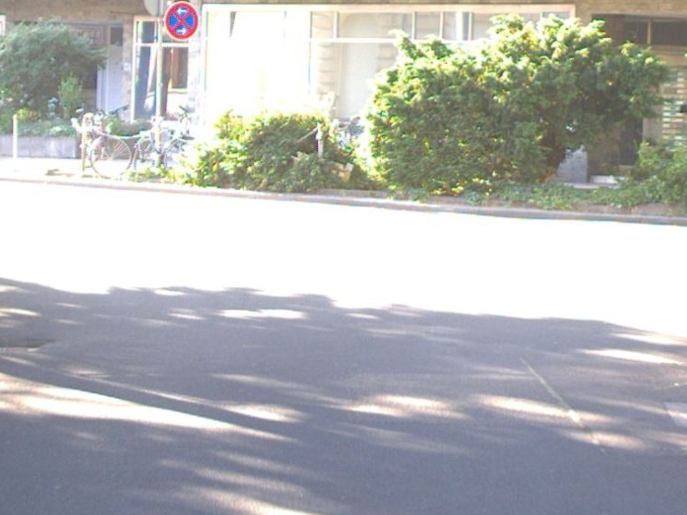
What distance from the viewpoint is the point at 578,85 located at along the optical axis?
41977mm

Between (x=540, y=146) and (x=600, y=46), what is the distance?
2.41 metres

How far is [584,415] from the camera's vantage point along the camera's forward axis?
15.7 metres

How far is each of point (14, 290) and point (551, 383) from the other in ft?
25.5

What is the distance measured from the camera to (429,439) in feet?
47.4

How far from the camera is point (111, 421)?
15.1m

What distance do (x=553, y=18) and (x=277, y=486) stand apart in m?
32.3

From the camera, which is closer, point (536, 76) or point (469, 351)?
point (469, 351)

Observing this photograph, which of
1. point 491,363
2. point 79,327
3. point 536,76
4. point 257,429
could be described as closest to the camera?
point 257,429

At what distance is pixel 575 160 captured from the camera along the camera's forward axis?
43674 mm

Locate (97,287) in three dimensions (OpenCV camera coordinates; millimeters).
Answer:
(-1896, 229, 24594)

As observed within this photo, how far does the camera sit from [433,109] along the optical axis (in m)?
43.5

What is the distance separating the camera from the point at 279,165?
152ft

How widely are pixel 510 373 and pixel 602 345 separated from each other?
83.3 inches

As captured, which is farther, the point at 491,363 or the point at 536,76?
the point at 536,76

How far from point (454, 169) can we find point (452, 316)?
21.0 m

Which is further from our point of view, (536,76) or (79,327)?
(536,76)

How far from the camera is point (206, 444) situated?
14.3m

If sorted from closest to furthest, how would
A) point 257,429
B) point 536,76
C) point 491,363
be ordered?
point 257,429, point 491,363, point 536,76

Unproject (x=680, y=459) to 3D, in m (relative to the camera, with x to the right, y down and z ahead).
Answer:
(1.48, 0.88, 13.93)

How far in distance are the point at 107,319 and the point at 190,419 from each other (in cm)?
651

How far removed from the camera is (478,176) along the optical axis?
142ft

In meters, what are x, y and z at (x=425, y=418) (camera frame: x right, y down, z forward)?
(0.40, 0.78, 15.46)
